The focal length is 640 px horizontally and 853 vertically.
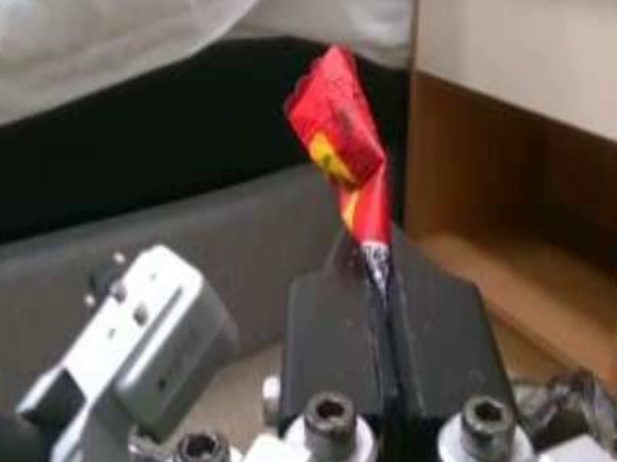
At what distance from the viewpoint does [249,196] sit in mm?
848

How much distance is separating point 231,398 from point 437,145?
42.6cm

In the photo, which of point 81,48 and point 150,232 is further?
point 150,232

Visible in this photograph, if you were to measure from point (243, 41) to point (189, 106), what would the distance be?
0.09m

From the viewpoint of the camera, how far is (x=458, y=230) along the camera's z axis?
104.3cm

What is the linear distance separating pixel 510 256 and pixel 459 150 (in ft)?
0.48

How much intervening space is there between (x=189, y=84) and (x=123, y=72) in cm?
9.8

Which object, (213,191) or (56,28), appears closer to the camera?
(56,28)

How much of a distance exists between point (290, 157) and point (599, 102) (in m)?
0.40

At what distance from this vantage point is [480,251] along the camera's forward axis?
0.99 metres

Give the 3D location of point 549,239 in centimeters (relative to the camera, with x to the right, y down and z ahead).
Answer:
(39.0, 1.1, 102.1)

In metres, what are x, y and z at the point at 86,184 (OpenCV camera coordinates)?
(-0.259, -0.040, 0.742)

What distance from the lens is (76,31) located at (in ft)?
2.11

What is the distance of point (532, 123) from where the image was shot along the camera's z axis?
1.08 m

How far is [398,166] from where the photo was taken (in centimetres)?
100.4

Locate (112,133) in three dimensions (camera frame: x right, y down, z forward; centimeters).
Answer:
(-22.8, -8.4, 74.2)

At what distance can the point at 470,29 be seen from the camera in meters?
0.82

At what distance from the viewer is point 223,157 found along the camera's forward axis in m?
0.83

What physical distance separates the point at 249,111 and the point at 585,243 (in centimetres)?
56.0

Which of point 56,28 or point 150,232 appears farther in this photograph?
point 150,232

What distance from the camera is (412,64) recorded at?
3.034 feet
